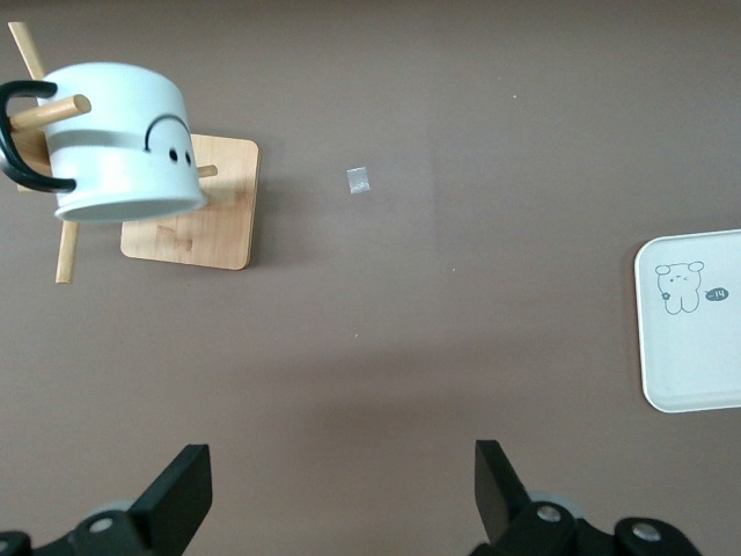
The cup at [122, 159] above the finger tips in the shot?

yes

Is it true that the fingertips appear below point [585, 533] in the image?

no

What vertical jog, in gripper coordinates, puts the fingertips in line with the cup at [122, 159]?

up: 129 millimeters

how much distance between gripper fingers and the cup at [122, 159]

230 millimeters

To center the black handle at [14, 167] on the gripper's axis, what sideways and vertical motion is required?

left: 188 millimeters / up: 118 millimeters

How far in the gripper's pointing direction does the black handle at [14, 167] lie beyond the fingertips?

91 millimeters

